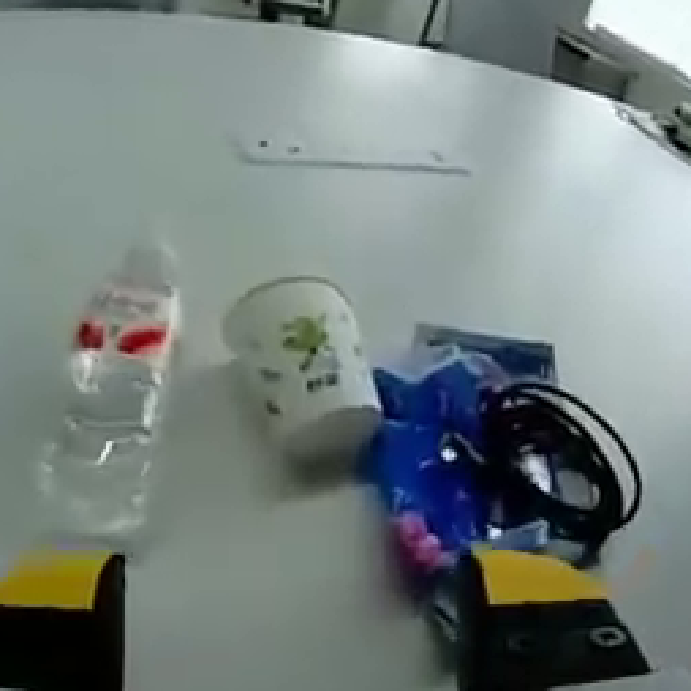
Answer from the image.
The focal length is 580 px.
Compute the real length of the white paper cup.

9.7cm

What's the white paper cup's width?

6.1cm

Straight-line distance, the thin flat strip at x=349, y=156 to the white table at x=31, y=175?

32.4cm

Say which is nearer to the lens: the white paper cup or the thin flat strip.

the white paper cup

